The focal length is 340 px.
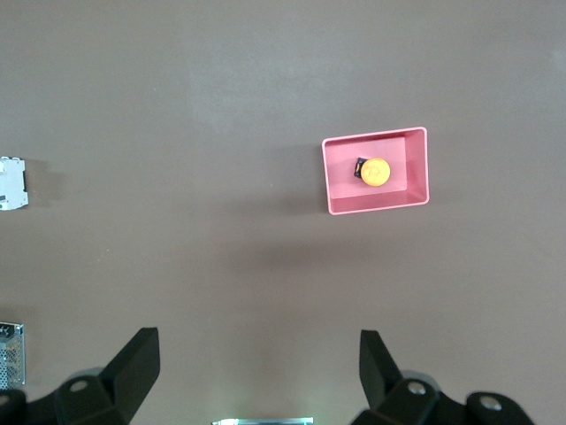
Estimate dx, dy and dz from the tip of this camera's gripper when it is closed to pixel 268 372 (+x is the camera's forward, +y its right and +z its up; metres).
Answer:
(0.470, -0.020, -0.235)

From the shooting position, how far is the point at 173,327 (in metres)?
0.616

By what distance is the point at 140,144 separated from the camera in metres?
0.544

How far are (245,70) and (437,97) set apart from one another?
0.296 meters

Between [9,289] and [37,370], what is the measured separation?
16.9 cm

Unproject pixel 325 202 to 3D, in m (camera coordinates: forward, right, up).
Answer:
(0.560, 0.066, 0.019)

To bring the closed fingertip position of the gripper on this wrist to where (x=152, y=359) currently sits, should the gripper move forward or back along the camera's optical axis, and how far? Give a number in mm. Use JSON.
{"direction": "back", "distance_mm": 21}

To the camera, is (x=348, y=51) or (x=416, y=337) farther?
(x=416, y=337)

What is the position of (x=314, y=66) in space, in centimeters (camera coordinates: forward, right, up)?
(51.4, 4.4, 22.1)

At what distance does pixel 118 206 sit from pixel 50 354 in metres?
0.326

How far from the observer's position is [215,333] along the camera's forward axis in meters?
0.617

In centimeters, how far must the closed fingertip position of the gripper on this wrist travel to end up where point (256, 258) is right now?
42.2

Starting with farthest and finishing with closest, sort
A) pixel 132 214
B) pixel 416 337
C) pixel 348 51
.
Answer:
pixel 416 337
pixel 132 214
pixel 348 51

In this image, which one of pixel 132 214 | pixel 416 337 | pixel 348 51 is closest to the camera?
pixel 348 51

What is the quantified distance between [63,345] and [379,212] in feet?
2.043

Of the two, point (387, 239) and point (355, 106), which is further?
point (387, 239)

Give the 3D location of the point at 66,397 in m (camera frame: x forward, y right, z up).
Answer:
(0.097, -0.063, -0.052)

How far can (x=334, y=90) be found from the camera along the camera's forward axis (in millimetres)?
521

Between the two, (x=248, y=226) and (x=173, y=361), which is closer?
(x=248, y=226)

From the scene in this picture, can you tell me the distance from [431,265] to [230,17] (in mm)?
508

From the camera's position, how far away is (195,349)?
62.6cm

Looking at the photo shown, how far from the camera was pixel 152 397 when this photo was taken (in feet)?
2.137

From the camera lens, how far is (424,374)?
2.060 ft

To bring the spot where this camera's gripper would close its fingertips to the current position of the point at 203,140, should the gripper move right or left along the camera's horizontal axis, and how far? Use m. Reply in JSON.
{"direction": "left", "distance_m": 0.118}

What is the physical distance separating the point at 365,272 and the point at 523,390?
386 mm

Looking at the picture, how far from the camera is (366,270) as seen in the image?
0.586 meters

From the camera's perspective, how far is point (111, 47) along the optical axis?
51.2cm
